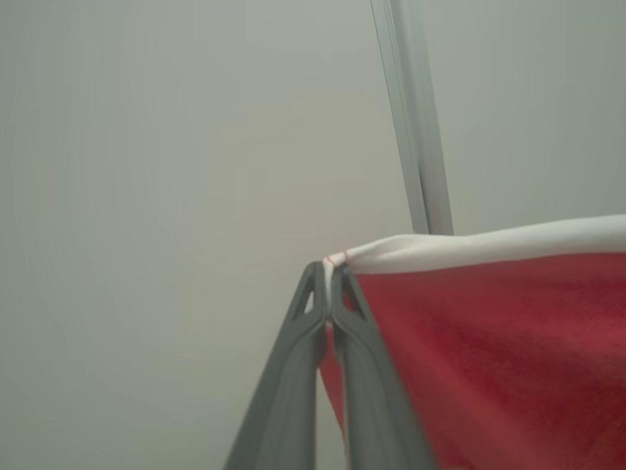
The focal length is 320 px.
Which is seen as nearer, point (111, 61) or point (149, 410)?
point (111, 61)

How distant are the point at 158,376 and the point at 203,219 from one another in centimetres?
19.8

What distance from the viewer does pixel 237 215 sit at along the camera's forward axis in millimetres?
385

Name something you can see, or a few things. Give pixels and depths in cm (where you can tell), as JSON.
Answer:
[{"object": "pale upright post", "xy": [415, 117], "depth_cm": 42.5}, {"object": "garment", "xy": [555, 339]}]

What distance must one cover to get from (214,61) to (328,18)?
0.480 feet

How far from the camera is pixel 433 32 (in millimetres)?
411

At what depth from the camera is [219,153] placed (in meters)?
0.37

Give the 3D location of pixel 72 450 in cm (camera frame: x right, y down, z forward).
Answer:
(-28.6, 25.5, 36.9)

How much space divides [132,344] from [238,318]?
12.3cm

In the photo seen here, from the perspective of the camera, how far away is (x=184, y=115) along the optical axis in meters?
0.36

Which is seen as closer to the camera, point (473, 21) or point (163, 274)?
point (163, 274)

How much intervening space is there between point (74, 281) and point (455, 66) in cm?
53.2

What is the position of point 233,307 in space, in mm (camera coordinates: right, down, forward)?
(-97, 90, 397)

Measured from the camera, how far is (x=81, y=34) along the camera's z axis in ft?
1.08

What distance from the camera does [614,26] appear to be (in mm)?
441

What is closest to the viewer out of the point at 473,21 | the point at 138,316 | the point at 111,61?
the point at 111,61

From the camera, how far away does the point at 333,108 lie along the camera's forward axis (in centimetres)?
39.6

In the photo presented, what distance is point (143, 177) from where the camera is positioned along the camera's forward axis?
0.36m
